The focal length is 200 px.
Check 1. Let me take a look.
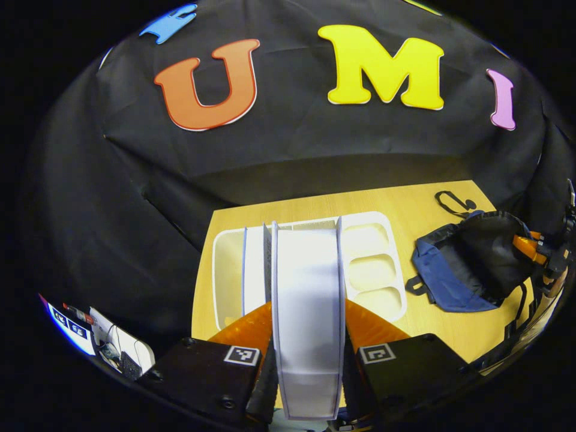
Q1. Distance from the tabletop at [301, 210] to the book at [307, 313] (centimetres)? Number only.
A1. 53.5

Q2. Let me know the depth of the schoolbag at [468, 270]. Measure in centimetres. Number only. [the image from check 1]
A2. 30.9

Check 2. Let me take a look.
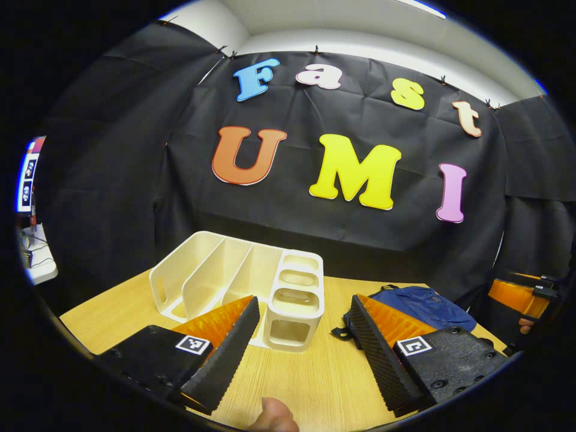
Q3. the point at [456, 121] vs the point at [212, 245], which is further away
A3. point at [456, 121]

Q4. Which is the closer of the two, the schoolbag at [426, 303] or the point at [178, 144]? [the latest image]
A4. schoolbag at [426, 303]

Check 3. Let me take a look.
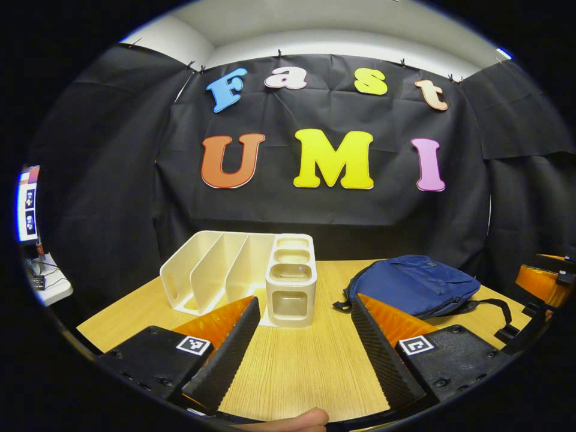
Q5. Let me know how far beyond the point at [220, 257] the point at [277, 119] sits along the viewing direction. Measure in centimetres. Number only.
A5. 30.1

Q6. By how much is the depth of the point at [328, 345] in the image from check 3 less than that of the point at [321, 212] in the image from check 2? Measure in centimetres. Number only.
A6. 43.6

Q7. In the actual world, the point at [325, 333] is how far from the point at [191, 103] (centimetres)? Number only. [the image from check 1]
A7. 56.8

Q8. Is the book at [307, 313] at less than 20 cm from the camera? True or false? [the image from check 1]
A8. true

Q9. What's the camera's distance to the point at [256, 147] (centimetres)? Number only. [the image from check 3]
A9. 78.9

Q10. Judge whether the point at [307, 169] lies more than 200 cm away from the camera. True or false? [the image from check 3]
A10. false

